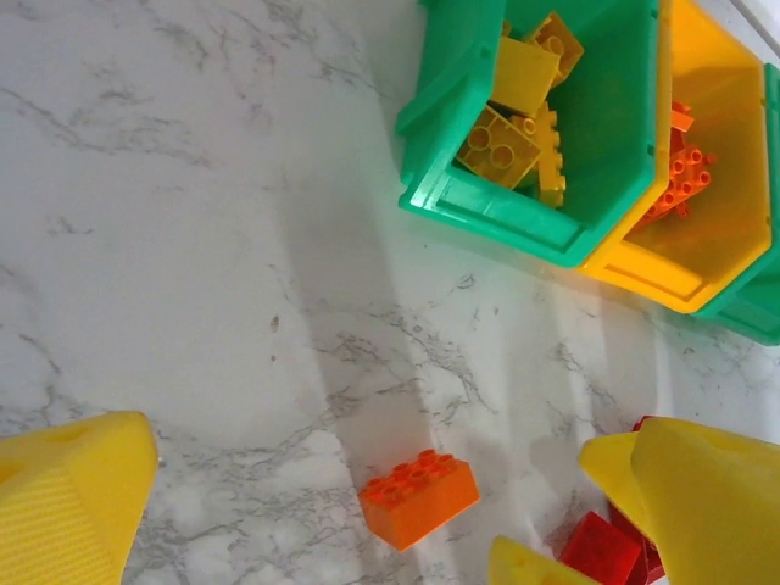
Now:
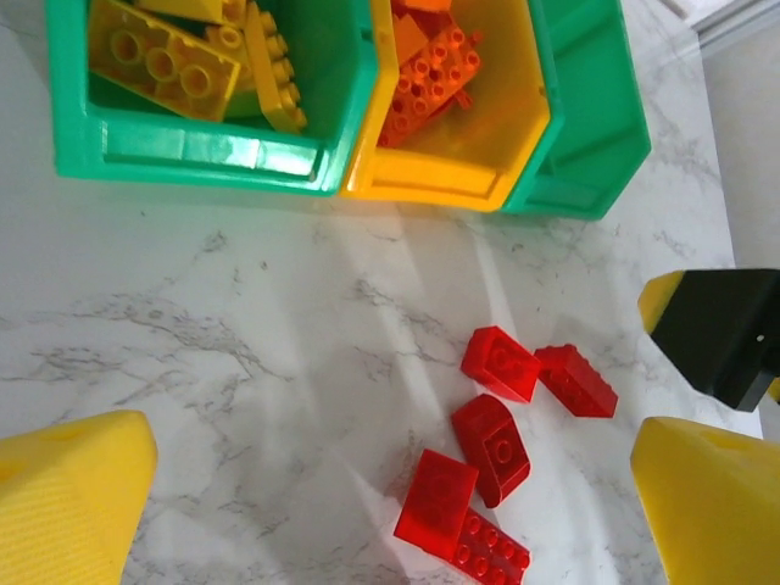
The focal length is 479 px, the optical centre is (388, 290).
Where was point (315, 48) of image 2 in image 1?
[587, 146]
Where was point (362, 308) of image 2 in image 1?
[558, 369]
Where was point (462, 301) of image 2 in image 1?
[635, 386]
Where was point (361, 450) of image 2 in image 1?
[534, 494]
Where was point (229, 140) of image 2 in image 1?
[519, 207]
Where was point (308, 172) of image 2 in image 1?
[562, 245]
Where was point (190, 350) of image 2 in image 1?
[433, 365]
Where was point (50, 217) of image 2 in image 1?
[368, 233]
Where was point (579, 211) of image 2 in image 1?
[759, 333]
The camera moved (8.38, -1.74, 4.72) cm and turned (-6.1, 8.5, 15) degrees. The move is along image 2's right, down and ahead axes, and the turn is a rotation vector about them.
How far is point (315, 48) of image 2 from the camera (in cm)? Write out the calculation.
In image 1: (587, 146)
Lens distortion: small
Corrected for the turn = (587, 146) rotated by (6.1, -8.5, -15) degrees = (466, 58)
Disparity in x = 466 - 315 = 151 px
Pixels from centre = 466 - 388 = 78 px
Depth = (focal length * move right - pixels from centre * move ahead) / disparity = (479 * 8.38 - 78 * 4.72) / 151 = (4014.02 - 368.16) / 151 = 3645.86 / 151 = 24.1 cm
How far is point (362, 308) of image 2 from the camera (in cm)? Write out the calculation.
In image 1: (558, 369)
Lens distortion: small
Corrected for the turn = (558, 369) rotated by (6.1, -8.5, -15) degrees = (489, 280)
Disparity in x = 489 - 362 = 127 px
Pixels from centre = 489 - 388 = 101 px
Depth = (focal length * move right - pixels from centre * move ahead) / disparity = (479 * 8.38 - 101 * 4.72) / 127 = (4014.02 - 476.72) / 127 = 3537.3 / 127 = 27.9 cm
